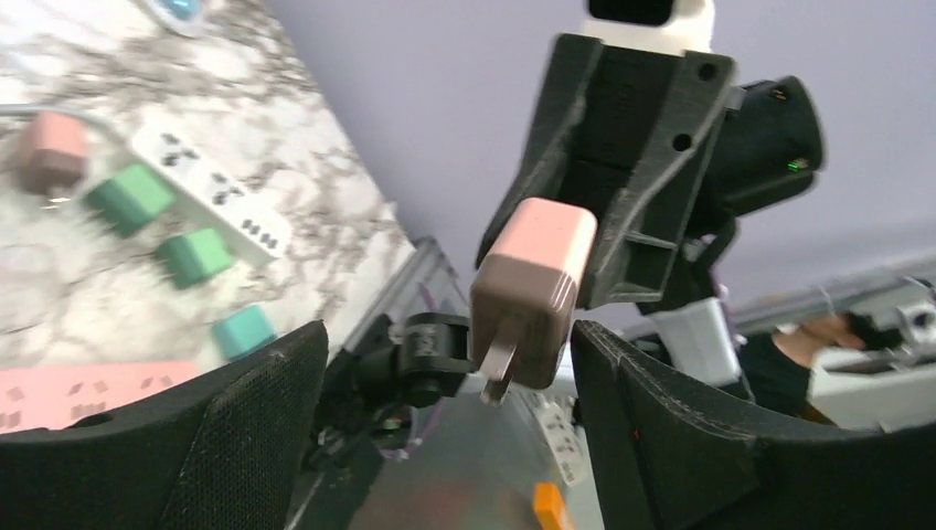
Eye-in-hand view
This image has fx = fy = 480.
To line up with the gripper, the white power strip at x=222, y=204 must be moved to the right in this image.
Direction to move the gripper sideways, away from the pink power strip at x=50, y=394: right.
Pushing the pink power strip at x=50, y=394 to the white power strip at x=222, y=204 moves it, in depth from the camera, farther
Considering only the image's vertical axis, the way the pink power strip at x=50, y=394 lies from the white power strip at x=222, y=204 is down.
